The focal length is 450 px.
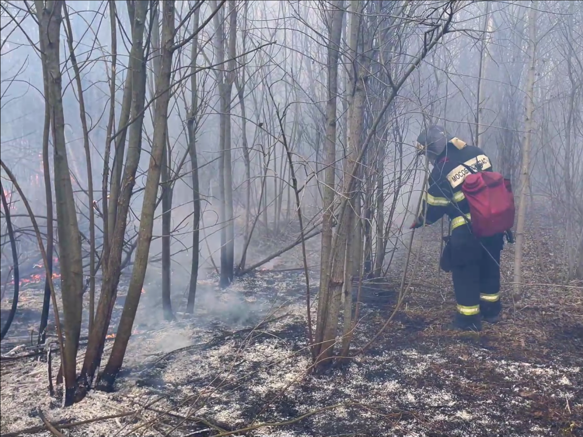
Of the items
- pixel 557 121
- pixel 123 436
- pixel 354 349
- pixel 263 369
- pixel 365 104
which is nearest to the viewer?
pixel 123 436

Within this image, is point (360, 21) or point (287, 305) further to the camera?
point (287, 305)

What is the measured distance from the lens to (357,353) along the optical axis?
12.4ft

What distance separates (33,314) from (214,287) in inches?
89.1

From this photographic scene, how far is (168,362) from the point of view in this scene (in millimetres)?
3830

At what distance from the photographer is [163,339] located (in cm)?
438

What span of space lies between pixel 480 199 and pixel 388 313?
1599 mm

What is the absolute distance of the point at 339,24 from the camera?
11.7 feet

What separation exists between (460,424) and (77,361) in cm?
300

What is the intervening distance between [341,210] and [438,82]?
231 centimetres

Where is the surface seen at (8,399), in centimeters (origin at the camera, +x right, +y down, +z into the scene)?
(-203, 130, 321)

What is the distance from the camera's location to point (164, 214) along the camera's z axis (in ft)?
14.5

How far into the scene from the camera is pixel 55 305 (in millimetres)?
3092

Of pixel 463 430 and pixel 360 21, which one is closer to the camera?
pixel 463 430

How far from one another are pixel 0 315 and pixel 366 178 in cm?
559

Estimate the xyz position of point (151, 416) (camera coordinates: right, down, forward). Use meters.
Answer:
(-0.92, 1.31, 2.96)

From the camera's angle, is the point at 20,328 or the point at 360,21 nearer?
the point at 360,21

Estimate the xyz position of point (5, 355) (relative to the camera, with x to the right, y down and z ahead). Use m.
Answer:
(-2.50, 1.20, 3.92)

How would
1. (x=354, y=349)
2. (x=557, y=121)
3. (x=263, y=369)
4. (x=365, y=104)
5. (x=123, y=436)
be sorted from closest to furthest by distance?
(x=123, y=436) < (x=263, y=369) < (x=354, y=349) < (x=365, y=104) < (x=557, y=121)

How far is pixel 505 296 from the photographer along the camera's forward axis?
5066mm

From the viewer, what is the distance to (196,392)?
10.8 feet

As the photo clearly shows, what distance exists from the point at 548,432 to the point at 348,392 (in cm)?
128

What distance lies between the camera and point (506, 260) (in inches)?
239
